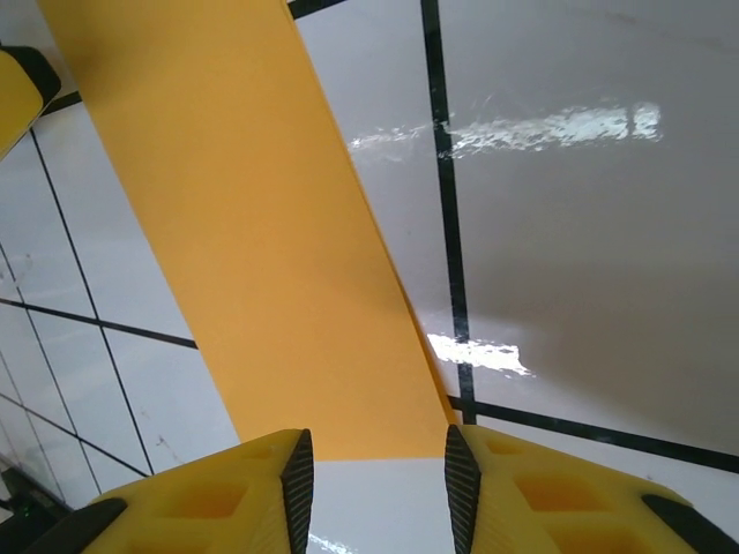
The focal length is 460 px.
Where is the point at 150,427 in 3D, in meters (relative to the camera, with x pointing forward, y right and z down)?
(0.240, -0.116, 0.077)

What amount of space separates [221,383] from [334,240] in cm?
9.3

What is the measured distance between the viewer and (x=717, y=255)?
7.7cm

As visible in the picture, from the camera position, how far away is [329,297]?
0.132 m

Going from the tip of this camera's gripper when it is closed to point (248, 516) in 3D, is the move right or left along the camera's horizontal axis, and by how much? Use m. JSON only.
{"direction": "left", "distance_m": 0.018}

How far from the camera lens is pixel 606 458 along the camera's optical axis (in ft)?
0.330

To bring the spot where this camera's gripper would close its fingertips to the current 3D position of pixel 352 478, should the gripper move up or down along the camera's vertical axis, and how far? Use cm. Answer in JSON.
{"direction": "down", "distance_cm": 3.3}

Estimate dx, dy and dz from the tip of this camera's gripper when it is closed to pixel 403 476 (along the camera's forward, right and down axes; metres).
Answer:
(0.047, 0.009, 0.026)

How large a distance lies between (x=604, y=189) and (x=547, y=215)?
11 millimetres

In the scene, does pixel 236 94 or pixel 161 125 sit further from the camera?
pixel 161 125

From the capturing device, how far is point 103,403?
26.7 centimetres

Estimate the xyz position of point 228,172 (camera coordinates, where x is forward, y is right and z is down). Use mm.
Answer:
(139, -43, -33)

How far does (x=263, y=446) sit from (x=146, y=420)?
192 mm

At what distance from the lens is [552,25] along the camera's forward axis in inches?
3.12

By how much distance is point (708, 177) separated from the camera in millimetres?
74

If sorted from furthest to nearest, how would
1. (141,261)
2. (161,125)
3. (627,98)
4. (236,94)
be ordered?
(141,261)
(161,125)
(236,94)
(627,98)

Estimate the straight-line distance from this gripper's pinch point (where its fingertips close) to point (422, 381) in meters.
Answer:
0.033

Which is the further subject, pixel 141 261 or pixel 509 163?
pixel 141 261

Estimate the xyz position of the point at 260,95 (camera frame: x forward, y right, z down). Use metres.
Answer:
(0.121, -0.029, -0.050)

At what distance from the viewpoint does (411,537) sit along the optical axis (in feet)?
0.484

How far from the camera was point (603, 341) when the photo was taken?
9.2 centimetres

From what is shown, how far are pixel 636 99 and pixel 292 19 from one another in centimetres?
7.8

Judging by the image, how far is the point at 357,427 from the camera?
144 mm

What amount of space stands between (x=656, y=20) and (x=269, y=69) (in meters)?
0.085

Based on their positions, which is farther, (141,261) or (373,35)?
(141,261)

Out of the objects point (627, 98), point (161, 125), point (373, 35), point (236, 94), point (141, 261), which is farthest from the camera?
point (141, 261)

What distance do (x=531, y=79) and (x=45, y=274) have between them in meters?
0.271
